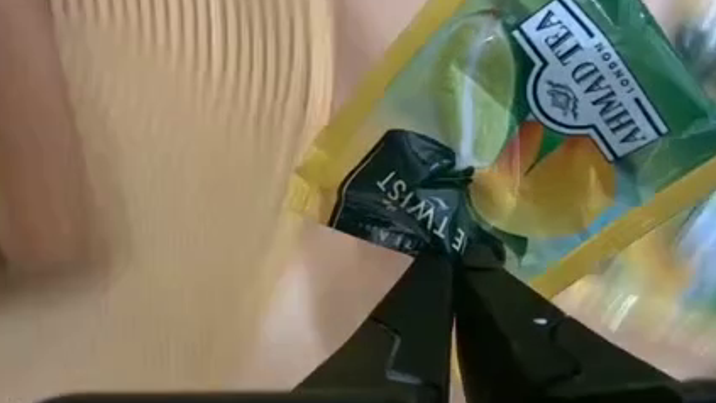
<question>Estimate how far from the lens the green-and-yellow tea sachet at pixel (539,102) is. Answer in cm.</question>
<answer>~10.0 cm</answer>
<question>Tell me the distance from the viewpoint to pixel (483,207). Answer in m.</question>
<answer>~0.106 m</answer>
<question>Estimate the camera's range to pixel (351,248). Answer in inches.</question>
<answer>~7.4 in</answer>
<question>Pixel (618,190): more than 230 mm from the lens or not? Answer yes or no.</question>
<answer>No</answer>
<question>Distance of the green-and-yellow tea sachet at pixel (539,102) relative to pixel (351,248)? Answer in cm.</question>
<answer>~10.1 cm</answer>
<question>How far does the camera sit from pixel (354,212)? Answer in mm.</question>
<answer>~110 mm</answer>
